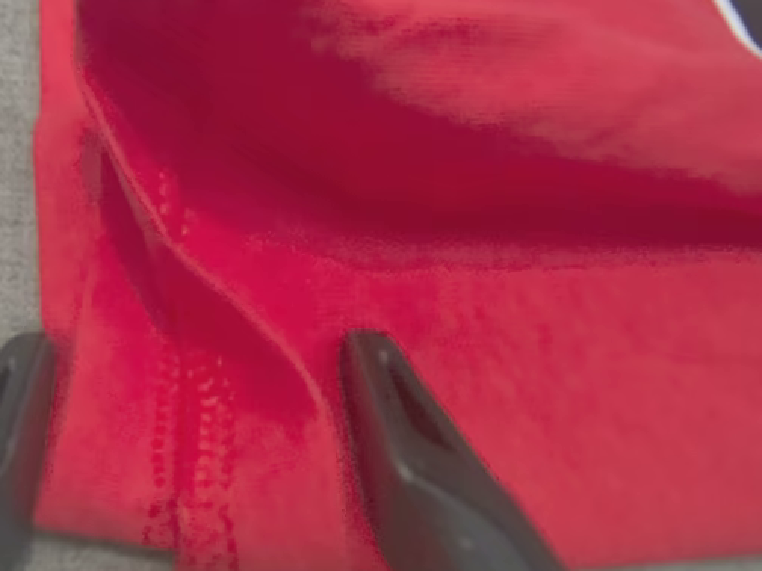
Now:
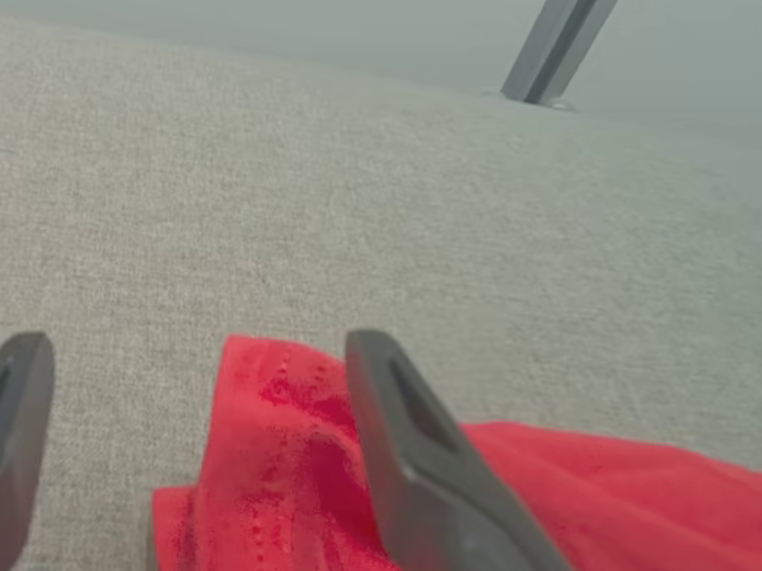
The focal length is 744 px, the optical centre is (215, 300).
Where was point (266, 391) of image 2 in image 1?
moved
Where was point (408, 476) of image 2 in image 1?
on the gripper
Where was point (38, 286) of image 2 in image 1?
out of view
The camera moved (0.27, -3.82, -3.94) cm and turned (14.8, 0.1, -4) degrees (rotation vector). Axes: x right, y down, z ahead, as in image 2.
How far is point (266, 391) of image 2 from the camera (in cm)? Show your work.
In image 1: it moved, so can't triangulate
Estimated depth ≈ 11.7 cm
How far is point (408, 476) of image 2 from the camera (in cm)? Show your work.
In image 1: it moves with the camera, so can't triangulate
Estimated depth ≈ 8.0 cm
